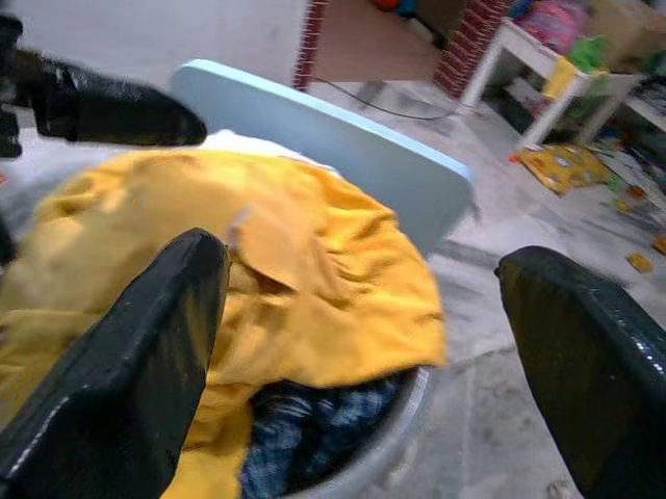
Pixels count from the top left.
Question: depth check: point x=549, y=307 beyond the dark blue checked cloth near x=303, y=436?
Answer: no

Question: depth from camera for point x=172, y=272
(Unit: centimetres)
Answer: 7.6 cm

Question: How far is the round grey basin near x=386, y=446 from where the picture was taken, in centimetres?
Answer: 31.7 cm

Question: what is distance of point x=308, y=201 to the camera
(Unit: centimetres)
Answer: 40.7 cm

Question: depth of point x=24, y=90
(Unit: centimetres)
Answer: 17.6 cm

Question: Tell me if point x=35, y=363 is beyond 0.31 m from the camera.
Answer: no

